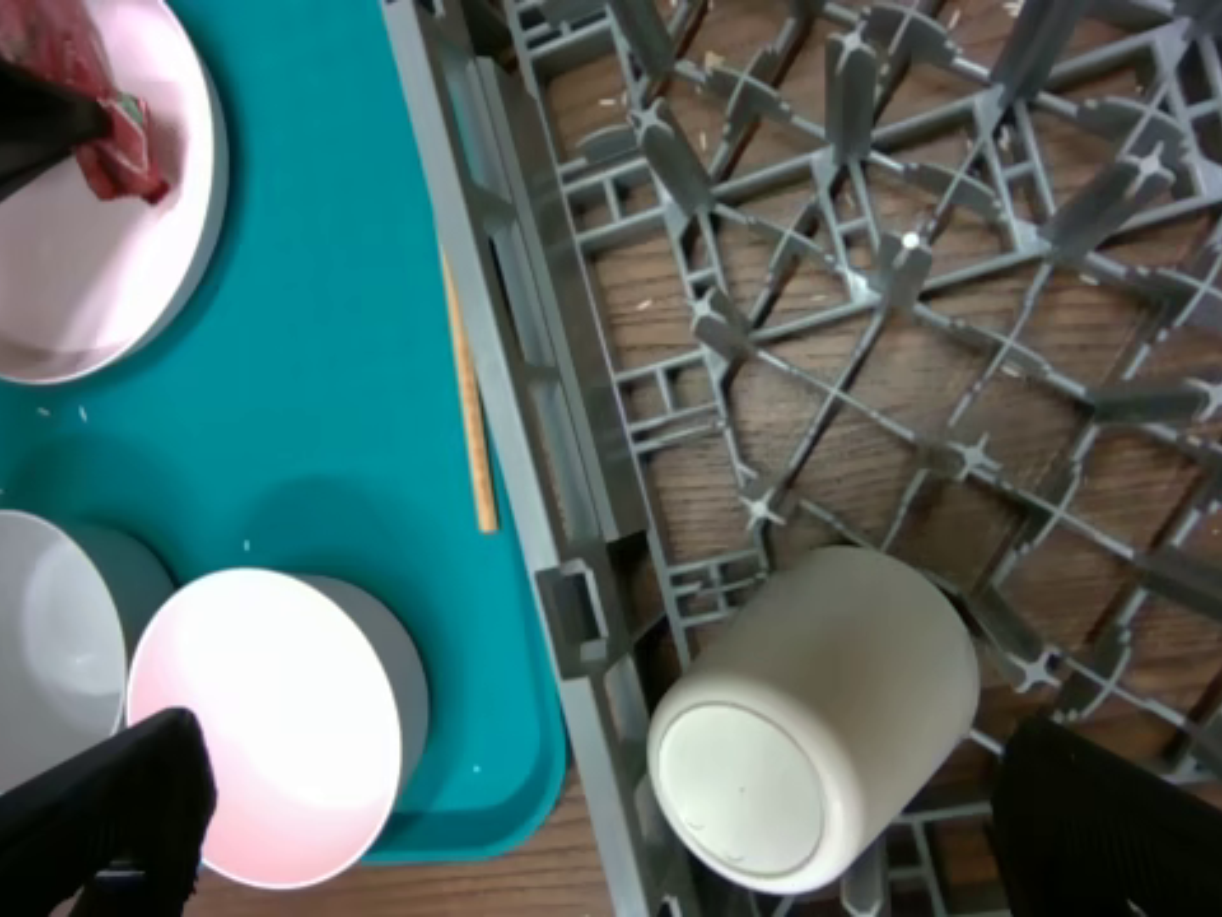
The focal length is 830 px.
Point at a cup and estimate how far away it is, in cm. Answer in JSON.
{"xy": [813, 722], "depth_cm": 18.2}
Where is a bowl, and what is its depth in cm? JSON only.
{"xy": [276, 650], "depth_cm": 33.0}
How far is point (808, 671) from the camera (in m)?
0.19
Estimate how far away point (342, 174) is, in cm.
34.3
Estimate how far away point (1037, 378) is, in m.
0.26
